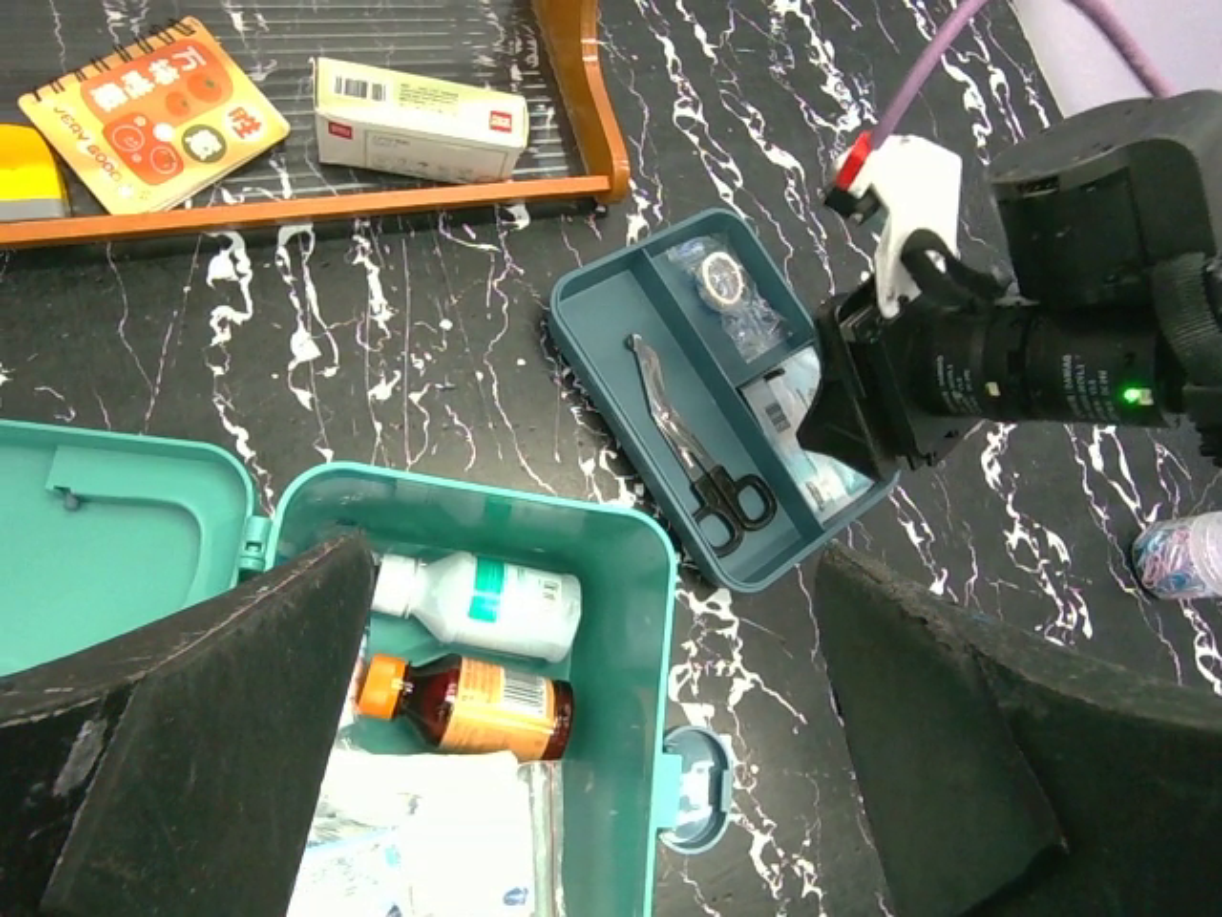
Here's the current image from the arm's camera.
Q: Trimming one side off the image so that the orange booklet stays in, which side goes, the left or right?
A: right
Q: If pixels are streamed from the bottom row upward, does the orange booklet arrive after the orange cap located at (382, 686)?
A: yes
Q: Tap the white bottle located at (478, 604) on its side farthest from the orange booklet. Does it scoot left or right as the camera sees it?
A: left
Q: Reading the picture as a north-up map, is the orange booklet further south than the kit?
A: no
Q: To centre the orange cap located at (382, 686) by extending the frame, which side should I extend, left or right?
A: left
